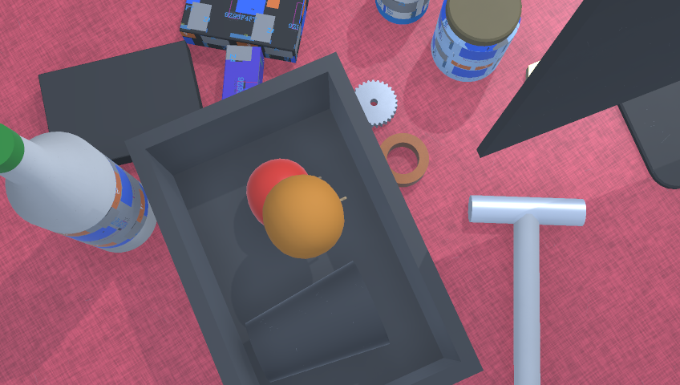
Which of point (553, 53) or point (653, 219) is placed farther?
point (653, 219)

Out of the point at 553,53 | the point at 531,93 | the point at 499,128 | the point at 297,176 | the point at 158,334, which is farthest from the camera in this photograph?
the point at 158,334

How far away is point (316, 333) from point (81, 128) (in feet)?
1.020

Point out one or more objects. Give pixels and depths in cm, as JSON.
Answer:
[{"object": "cup", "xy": [317, 326], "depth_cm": 70.8}]

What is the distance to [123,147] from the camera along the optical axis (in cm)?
79.0

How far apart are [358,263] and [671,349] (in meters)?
0.314

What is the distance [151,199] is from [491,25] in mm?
335

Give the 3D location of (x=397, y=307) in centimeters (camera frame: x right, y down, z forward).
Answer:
(5.6, 11.2, 78.7)

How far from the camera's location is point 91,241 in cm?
70.9

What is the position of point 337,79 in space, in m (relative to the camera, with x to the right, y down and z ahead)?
(-0.002, -0.099, 0.706)

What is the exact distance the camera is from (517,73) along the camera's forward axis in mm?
832

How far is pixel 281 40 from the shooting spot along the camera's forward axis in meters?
0.799

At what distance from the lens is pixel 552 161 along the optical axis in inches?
32.10

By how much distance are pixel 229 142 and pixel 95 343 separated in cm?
23.6

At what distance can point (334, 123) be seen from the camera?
0.820 meters

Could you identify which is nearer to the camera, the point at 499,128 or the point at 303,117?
the point at 499,128

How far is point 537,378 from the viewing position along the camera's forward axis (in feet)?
2.479

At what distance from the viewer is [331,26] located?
0.841 meters
